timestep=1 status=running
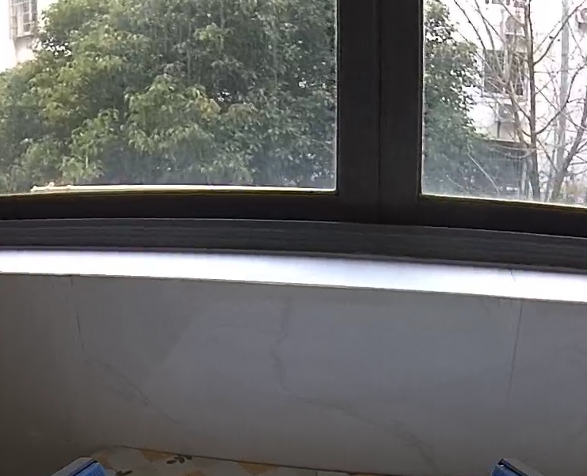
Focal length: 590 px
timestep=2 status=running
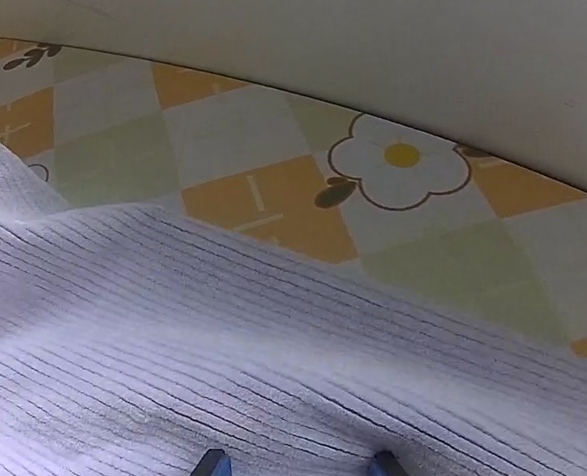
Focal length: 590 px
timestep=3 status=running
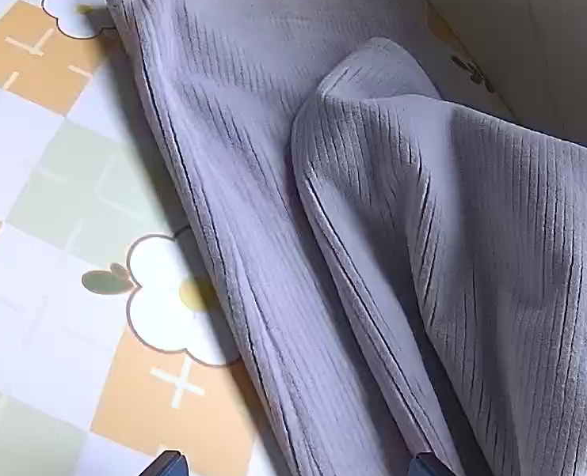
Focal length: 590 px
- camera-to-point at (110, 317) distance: 18.1 centimetres
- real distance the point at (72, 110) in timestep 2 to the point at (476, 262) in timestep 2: 21.6 centimetres
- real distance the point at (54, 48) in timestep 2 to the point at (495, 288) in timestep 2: 28.8 centimetres
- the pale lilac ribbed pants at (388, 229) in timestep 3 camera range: 23.1 centimetres
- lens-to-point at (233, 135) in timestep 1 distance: 76.9 centimetres
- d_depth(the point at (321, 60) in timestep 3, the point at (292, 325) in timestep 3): 8.5 centimetres
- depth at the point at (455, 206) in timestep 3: 22.2 centimetres
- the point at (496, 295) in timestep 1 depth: 62.2 centimetres
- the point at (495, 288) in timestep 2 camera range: 21.3 centimetres
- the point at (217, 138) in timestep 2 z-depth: 27.1 centimetres
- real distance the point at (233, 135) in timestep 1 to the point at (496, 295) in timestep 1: 38.5 centimetres
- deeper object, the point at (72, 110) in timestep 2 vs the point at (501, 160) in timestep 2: The point at (72, 110) in timestep 2
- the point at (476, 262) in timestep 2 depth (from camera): 22.1 centimetres
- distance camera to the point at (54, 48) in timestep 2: 33.6 centimetres
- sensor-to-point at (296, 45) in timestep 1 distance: 71.7 centimetres
